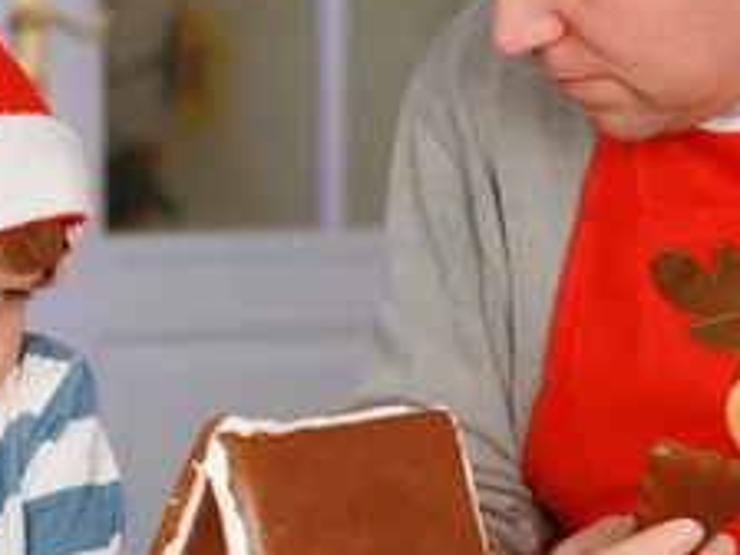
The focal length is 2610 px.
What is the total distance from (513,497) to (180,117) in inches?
70.6

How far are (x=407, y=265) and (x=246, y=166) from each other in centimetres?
173

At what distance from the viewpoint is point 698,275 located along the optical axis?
1.67 metres

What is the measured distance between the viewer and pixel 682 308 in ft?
5.49

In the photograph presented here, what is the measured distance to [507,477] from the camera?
5.73 feet

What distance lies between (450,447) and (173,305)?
2.22m

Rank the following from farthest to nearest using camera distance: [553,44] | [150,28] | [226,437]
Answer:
[150,28]
[553,44]
[226,437]

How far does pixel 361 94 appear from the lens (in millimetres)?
3484

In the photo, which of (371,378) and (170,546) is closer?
(170,546)

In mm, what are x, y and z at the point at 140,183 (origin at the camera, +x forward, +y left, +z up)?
(3452, 305, 125)

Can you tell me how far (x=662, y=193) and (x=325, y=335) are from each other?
71.9 inches

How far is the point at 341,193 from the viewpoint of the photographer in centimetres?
350

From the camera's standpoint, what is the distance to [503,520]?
1.74 meters

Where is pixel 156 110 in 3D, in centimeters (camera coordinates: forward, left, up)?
(345, 28, 22)

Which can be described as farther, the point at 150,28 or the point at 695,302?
the point at 150,28

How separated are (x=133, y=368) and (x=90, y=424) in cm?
161

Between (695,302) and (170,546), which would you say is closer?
(170,546)

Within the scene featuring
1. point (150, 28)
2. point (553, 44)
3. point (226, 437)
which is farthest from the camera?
point (150, 28)

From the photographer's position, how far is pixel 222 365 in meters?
3.46

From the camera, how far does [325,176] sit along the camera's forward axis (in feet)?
11.4

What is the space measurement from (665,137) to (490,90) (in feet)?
0.44

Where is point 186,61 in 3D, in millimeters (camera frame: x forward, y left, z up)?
(3441, 242, 286)

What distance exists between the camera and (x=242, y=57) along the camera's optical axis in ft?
11.3
